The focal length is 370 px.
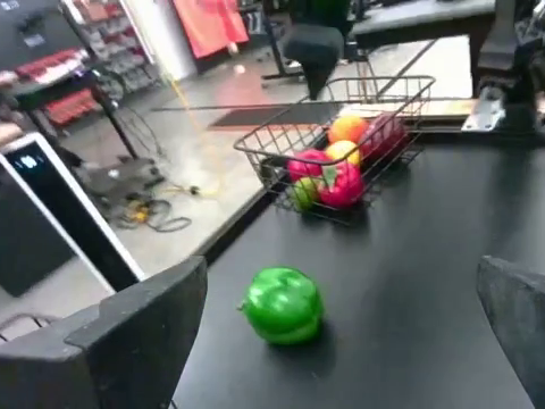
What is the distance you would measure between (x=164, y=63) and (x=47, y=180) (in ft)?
15.361

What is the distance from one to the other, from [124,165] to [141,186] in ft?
0.974

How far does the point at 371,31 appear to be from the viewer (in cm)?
96.5

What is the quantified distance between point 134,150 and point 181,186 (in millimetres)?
784

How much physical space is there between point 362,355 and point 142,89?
6.046 meters

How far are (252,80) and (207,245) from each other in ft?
15.110

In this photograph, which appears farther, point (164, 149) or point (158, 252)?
point (164, 149)

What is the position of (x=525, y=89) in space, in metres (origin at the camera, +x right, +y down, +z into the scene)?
(0.384, -0.176, 0.520)

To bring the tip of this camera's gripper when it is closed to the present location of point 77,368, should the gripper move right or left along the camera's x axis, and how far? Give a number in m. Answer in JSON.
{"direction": "left", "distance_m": 0.051}

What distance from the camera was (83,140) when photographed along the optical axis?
455.8cm

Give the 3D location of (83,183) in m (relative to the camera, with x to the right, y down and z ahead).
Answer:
(-1.553, -0.172, 3.206)

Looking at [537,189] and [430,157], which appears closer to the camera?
[537,189]

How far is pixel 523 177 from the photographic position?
1.554ft

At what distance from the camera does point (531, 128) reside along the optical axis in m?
0.535

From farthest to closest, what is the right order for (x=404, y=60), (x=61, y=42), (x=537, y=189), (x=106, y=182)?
(x=404, y=60) → (x=106, y=182) → (x=61, y=42) → (x=537, y=189)

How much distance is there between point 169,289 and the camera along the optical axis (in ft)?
0.279

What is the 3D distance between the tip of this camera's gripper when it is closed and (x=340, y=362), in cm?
28.5

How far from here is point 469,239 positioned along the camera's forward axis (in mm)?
422

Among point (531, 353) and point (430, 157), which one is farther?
point (430, 157)

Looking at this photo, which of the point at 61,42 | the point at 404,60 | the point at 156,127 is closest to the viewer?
the point at 61,42

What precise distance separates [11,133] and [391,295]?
8.087 ft

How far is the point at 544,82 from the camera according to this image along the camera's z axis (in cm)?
50.1

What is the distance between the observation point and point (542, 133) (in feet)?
1.707

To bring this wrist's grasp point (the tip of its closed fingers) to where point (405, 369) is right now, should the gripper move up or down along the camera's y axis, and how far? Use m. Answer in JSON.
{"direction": "down", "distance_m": 0.132}

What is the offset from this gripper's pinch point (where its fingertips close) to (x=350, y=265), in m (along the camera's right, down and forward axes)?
(0.077, 0.057, 0.351)

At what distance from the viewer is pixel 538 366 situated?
7.6 centimetres

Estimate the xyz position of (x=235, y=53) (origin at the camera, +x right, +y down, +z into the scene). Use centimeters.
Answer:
(-55.5, -231.4, 575.3)
